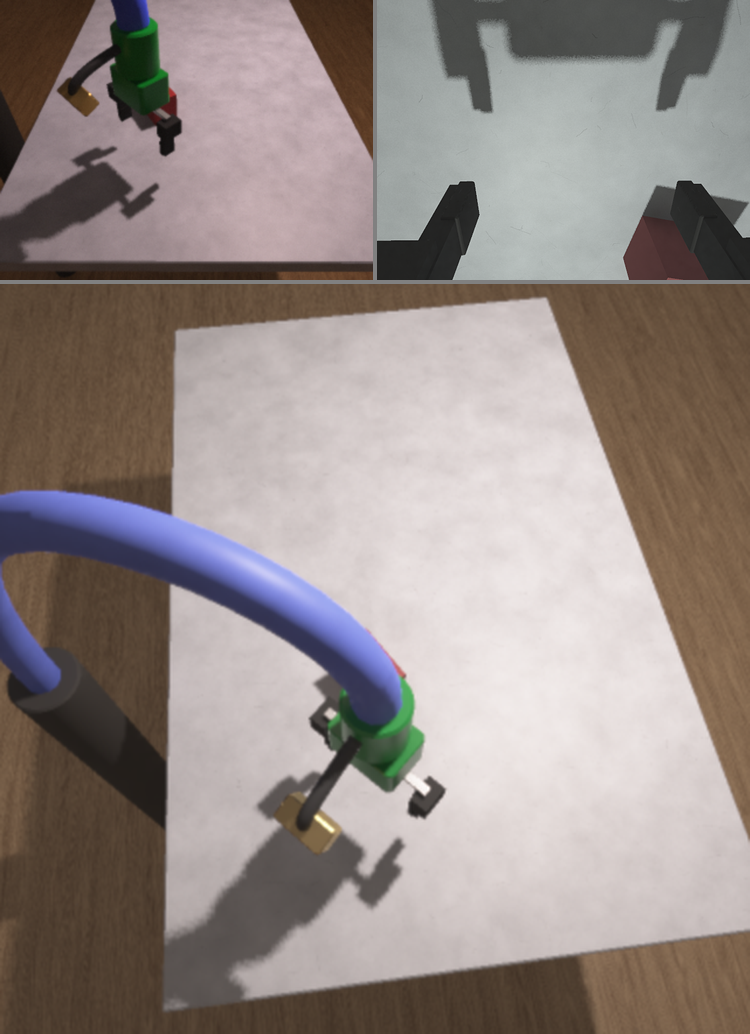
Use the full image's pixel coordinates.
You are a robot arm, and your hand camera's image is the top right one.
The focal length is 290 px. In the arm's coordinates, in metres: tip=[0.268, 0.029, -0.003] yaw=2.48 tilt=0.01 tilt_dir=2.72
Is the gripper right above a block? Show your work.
Block: pixel (660, 253)
Spot straight below the gripper: (569, 144)
Error right in the image ≈ 0.064 m
Error up in the image ≈ -0.067 m
Image right, in the arm's axes = (cos(yaw), sin(yaw)) = (cos(2.48), sin(2.48)) = (-0.789, 0.614)
Image up, in the arm's axes = (-sin(yaw), cos(yaw)) = (-0.614, -0.789)
Move = error right * image right + error up * image up = 0.064 * (-0.789, 0.614) + (-0.067) * (-0.614, -0.789) = (-0.009, 0.092) m
Goal = tip + move = (0.268, 0.029) + (-0.009, 0.092) = (0.259, 0.121) m
Length of the move = sqrt((-0.009)^2 + 0.092^2) = 0.092 m
Lined up (within 0.02 m)? 0.092 >= 0.02, so no
